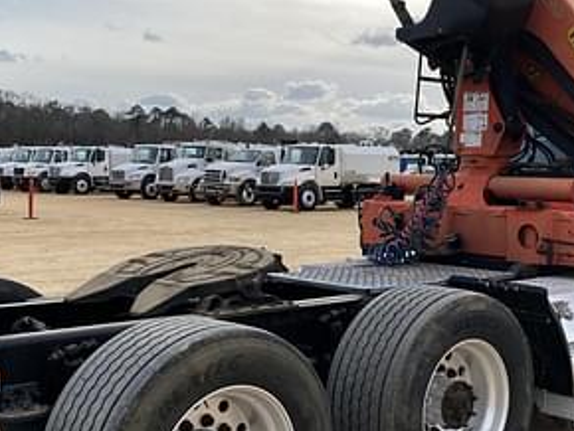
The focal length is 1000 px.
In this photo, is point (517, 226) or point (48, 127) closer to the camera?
point (517, 226)

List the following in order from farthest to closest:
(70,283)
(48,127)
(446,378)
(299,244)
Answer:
(48,127) → (299,244) → (70,283) → (446,378)

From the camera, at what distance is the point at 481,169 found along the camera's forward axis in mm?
6429

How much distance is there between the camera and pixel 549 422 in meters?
5.95

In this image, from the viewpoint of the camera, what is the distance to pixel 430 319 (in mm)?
4204

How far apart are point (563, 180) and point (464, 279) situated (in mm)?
1139

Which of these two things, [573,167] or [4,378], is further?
[573,167]

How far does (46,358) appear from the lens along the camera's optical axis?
12.5 ft

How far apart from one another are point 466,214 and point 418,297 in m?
2.05

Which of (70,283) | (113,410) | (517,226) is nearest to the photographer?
(113,410)

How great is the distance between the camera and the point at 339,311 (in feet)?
15.3

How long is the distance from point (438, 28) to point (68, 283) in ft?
24.3

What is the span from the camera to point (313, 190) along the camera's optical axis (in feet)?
103

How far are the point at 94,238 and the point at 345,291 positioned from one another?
1472cm

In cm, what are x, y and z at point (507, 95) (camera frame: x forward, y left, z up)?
(624, -138, 75)

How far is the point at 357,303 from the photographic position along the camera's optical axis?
4.72 m

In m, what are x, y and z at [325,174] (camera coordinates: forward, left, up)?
(31.51, -1.22, 1.27)

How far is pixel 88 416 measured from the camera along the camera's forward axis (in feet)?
10.7

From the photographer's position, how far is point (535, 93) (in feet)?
20.5

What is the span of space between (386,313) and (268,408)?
0.86 m

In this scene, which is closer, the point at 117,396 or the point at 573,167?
the point at 117,396

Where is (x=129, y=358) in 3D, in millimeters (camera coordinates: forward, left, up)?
(3388, 524, -481)

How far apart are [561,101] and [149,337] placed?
3599 millimetres
